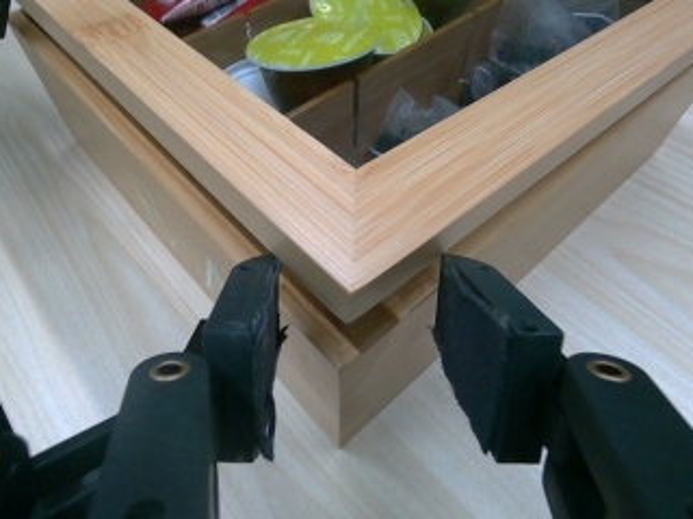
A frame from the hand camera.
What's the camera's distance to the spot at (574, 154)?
Roughly 15.1 centimetres.
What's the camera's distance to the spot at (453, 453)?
Roughly 17.0 centimetres.
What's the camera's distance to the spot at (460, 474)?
Roughly 16.6 centimetres.
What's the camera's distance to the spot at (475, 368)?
Roughly 8.2 centimetres.
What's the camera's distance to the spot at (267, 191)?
Roughly 9.7 centimetres.
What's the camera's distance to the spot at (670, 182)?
Roughly 25.0 centimetres.
